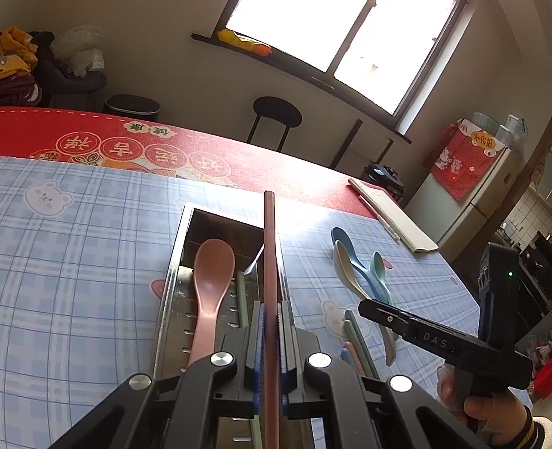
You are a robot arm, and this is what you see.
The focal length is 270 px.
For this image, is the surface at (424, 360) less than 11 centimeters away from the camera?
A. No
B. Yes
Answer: A.
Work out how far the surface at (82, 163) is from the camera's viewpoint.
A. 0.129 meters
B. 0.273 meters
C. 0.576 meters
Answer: B.
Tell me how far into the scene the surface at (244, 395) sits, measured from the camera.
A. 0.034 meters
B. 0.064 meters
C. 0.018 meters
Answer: B.
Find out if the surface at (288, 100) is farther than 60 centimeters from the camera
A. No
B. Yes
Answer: B.
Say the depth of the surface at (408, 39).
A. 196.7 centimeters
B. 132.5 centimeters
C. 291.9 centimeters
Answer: B.
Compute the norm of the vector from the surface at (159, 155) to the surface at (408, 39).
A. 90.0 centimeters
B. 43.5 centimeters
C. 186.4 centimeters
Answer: C.
